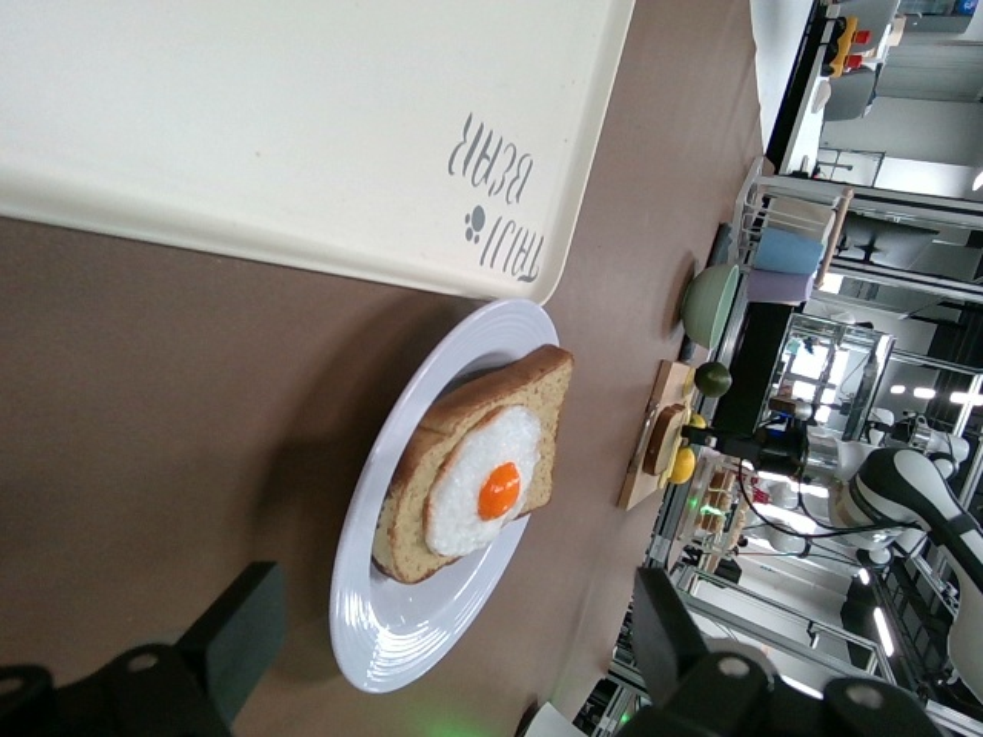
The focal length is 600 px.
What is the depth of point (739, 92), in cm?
81.1
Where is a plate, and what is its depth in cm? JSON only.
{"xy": [393, 628], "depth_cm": 30.8}
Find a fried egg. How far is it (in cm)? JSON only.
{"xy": [479, 492], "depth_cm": 31.4}
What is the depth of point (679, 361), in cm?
99.8
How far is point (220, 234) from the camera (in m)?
0.180
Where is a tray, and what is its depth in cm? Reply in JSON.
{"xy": [393, 142], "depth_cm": 23.7}
